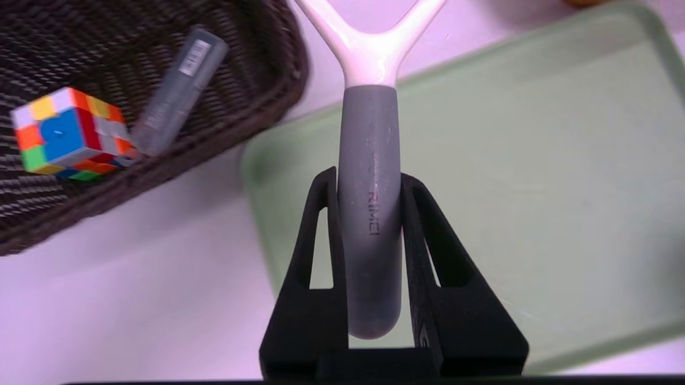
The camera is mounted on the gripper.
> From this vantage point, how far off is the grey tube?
31.2 centimetres
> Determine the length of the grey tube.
12.7 centimetres
